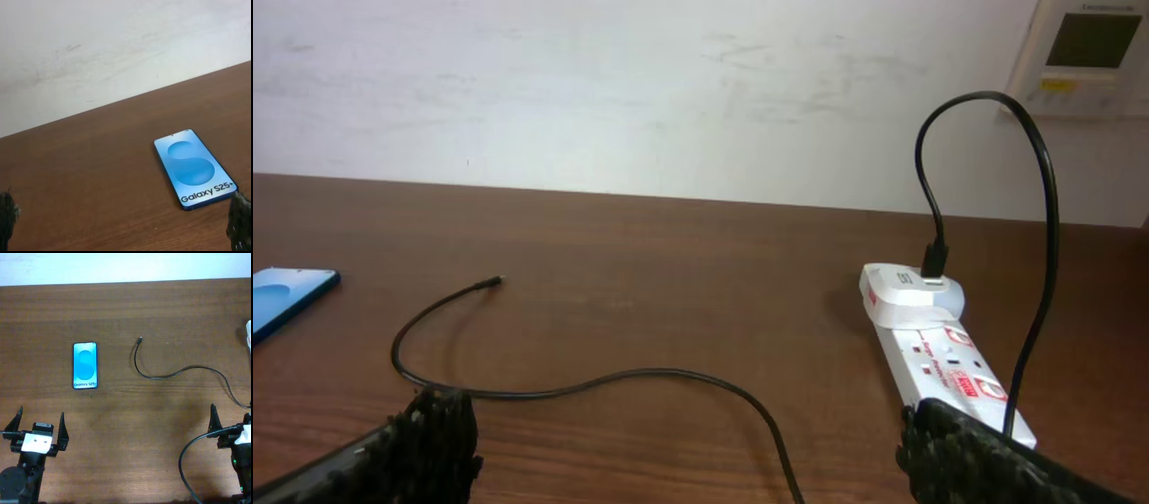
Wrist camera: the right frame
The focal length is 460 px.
Measure how far the socket at pixel (x=931, y=336) is from the gripper's fingertips. (in cm) Return JSON. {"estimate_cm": 30.7}
